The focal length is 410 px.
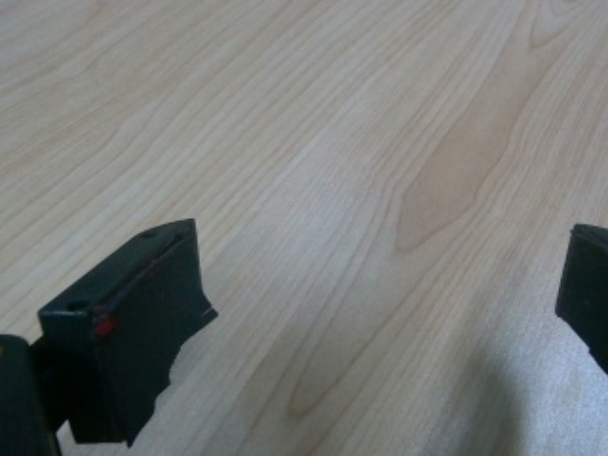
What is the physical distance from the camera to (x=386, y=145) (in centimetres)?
15.9

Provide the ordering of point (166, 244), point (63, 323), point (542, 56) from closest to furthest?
point (63, 323)
point (166, 244)
point (542, 56)

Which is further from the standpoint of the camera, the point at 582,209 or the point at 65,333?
the point at 582,209

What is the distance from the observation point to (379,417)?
107 mm

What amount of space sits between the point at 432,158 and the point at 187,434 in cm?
12.0

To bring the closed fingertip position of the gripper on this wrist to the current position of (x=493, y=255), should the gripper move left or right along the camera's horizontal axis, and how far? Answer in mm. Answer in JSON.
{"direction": "right", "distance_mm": 41}

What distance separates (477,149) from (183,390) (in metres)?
0.130

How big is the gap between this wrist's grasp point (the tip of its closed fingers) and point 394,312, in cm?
2.1

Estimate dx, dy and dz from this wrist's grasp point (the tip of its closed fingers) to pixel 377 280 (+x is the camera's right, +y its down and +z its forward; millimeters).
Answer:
(3, 9, 16)

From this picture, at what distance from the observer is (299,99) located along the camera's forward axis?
0.590ft

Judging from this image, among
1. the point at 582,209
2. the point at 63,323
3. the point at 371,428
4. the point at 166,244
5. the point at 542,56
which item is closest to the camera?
the point at 63,323

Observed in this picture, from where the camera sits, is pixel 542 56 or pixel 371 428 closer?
pixel 371 428

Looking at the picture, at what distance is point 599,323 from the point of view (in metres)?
0.076

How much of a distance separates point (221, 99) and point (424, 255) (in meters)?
0.114

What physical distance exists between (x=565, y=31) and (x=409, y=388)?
0.609 feet

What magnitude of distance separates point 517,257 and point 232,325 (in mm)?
91

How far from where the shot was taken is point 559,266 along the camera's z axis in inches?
4.81

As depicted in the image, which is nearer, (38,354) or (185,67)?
(38,354)

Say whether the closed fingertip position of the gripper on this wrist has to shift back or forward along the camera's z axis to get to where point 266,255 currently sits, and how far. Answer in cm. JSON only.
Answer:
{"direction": "forward", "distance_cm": 2.6}

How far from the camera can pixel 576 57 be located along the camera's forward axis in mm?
175

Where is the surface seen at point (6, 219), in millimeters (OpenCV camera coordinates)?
(-109, -3, 161)

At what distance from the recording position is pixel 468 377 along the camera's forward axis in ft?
0.356

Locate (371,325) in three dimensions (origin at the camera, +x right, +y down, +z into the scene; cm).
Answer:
(2.0, 2.9, 12.0)

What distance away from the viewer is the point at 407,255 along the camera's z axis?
0.131 meters

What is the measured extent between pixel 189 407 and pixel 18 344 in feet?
0.198

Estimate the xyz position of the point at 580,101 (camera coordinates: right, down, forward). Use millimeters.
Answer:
(114, -52, 160)

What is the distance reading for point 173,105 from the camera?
18.7cm
